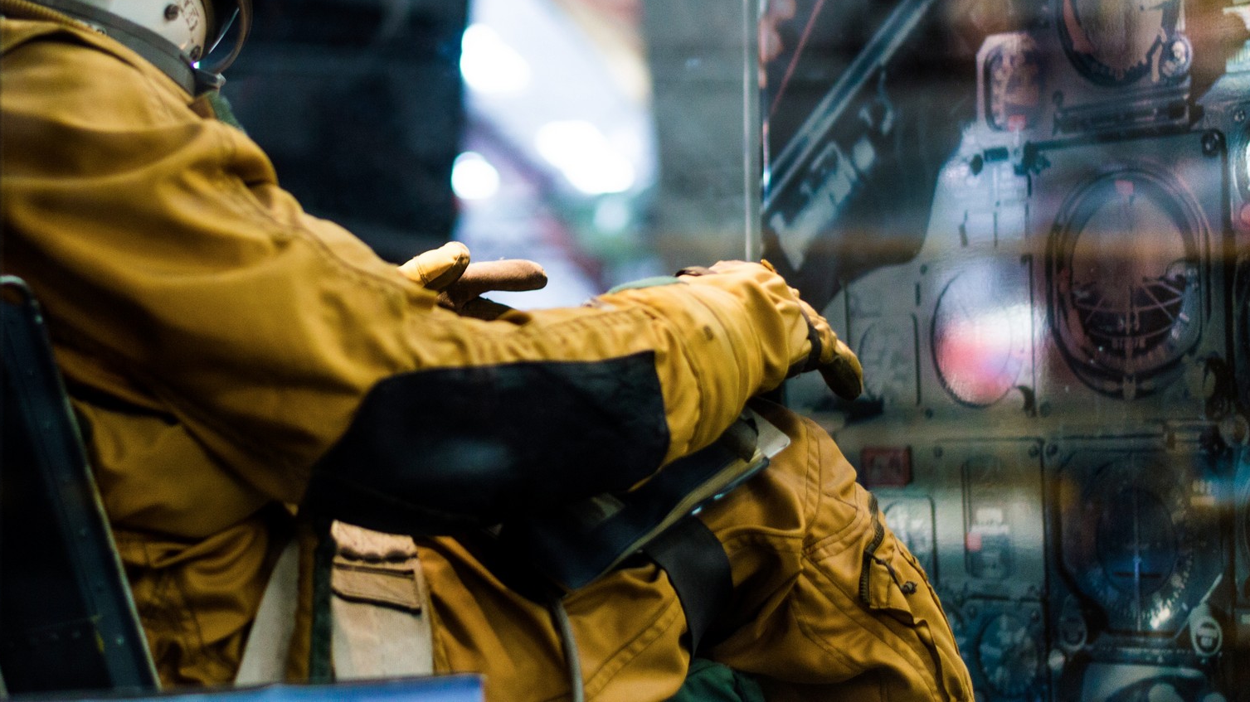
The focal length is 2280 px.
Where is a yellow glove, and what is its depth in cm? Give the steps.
Position in the image: (817, 340)
Endpoints: (717, 262), (863, 389)
Apparent size = √((863 − 717)² + (389 − 262)²) = 194 px
Physical size ≈ 16.8 cm
Depth = focal length × physical size ÷ apparent size = 2280 × 16.8 ÷ 194 = 197.4 cm
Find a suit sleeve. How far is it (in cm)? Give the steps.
Position in the image: (344, 322)
Endpoints: (0, 188), (707, 442)
Apparent size = √((707 − 0)² + (442 − 188)²) = 751 px
Physical size ≈ 52.2 cm
Depth = focal length × physical size ÷ apparent size = 2280 × 52.2 ÷ 751 = 158.5 cm
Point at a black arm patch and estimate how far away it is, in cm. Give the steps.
Position in the image: (493, 442)
Endpoints: (311, 484), (664, 408)
Apparent size = √((664 − 311)² + (484 − 408)²) = 361 px
Physical size ≈ 25.7 cm
Depth = focal length × physical size ÷ apparent size = 2280 × 25.7 ÷ 361 = 162.3 cm
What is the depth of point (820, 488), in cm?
191.7
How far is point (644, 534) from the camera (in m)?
1.777
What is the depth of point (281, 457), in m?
1.584
